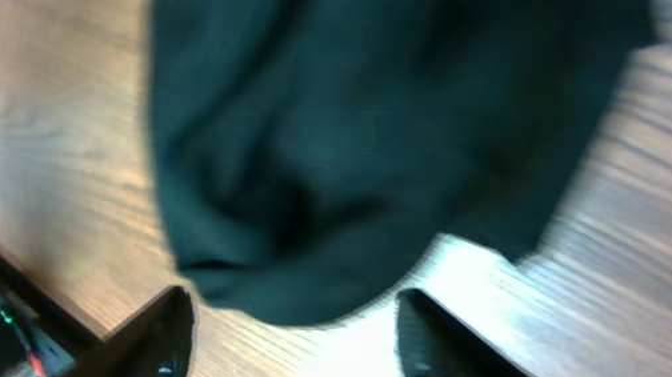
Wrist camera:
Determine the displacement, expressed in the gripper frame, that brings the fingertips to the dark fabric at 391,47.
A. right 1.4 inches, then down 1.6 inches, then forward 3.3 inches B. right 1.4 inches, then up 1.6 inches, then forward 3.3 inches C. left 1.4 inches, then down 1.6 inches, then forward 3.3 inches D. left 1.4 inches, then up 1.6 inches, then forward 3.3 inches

B

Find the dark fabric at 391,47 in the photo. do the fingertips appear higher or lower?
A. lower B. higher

A

